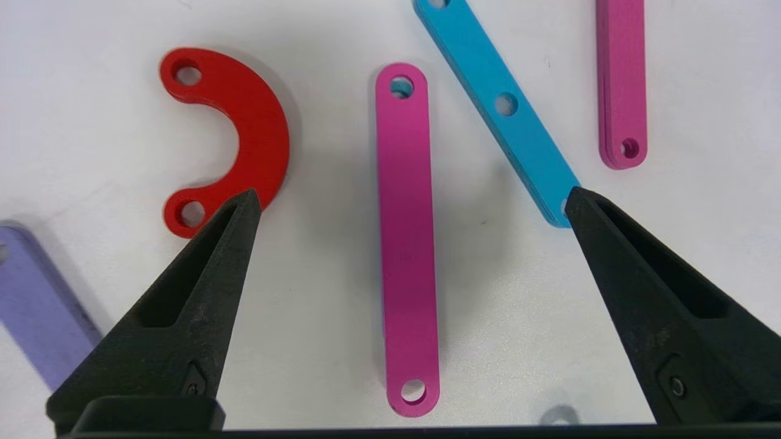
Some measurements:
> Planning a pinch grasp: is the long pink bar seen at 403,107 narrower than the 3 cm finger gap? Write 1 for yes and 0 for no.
1
